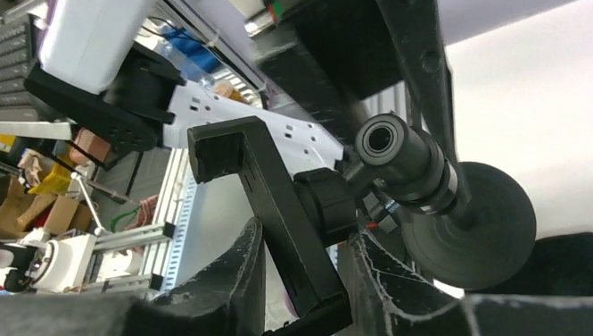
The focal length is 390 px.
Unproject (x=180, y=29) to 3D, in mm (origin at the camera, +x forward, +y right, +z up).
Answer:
(734, -215, 256)

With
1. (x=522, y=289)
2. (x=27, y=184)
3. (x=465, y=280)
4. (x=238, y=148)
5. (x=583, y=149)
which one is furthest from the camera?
(x=27, y=184)

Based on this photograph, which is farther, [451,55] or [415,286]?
[451,55]

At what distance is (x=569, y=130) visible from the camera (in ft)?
1.507

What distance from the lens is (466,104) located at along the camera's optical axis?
55.8cm

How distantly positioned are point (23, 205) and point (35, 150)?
457mm

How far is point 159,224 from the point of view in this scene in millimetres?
791

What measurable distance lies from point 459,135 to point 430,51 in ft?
1.375

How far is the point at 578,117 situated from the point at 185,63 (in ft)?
2.222

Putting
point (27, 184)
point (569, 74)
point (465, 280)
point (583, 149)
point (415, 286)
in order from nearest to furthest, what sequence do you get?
point (415, 286) → point (465, 280) → point (583, 149) → point (569, 74) → point (27, 184)

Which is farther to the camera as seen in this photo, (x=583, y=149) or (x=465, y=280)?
(x=583, y=149)

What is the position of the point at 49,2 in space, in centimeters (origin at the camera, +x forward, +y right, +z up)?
(31.5, -19.4, 13.0)

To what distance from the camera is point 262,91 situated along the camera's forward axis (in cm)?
80.4

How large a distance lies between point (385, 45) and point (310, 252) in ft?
0.359

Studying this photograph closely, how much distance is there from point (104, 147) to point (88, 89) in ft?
9.412

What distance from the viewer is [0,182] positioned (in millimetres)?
2937

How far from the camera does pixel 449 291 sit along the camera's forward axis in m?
0.437

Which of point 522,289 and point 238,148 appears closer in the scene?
point 238,148

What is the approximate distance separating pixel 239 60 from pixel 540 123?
0.529m

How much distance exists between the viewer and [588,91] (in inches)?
18.37

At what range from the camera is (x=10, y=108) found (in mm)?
611

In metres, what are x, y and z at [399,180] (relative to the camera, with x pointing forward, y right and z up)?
(0.187, 0.050, -0.006)

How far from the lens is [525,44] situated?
21.56 inches
